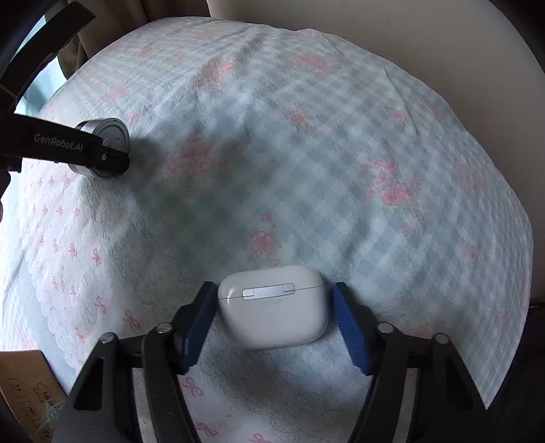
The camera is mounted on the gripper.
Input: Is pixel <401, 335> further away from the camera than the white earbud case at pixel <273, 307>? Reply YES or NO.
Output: NO
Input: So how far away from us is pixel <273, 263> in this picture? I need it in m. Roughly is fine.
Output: 0.12 m
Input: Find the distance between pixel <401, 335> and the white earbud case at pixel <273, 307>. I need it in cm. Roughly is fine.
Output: 6 cm
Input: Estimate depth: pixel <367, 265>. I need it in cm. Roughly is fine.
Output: 11 cm
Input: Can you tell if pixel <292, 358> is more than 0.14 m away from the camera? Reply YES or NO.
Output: NO
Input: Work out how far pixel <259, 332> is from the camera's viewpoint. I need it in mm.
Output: 96 mm
